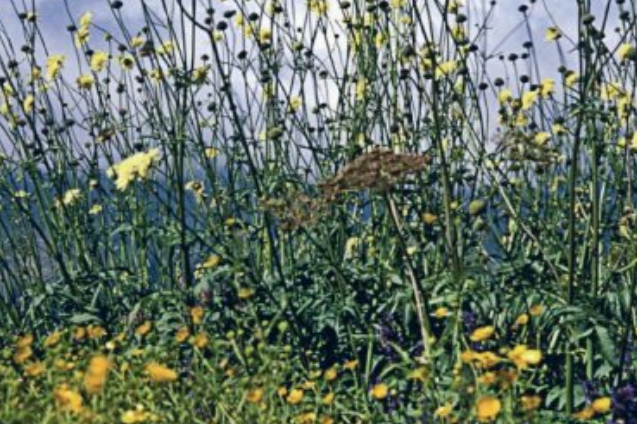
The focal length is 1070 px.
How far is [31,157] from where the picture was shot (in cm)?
550

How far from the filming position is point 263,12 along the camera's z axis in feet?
18.4

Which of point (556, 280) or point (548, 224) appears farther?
point (548, 224)

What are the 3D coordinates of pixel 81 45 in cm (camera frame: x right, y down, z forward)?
(-130, -91, 584)

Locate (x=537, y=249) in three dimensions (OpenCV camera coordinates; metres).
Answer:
(0.87, 0.15, 4.32)

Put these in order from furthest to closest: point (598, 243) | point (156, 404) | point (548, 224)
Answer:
point (548, 224)
point (598, 243)
point (156, 404)

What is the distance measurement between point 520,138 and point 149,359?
1.55 m

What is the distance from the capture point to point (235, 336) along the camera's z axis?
3.99 metres

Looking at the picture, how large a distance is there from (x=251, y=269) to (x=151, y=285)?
497mm

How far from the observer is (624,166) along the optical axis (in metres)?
4.73

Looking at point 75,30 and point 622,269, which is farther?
point 75,30

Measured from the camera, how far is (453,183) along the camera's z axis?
15.9 ft

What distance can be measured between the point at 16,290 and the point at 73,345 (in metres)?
1.57

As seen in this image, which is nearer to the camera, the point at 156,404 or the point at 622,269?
the point at 156,404

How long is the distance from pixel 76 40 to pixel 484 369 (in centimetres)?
366

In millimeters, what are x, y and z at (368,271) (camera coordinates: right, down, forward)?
(208, 251, 4527)

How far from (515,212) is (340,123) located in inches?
54.0

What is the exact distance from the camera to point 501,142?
4.74 m

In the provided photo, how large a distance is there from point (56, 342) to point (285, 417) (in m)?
1.07

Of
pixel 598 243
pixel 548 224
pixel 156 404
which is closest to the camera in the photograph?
pixel 156 404

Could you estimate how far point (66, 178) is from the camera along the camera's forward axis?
573 cm

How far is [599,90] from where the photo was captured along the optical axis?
4679 mm

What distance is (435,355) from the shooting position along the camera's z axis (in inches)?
137
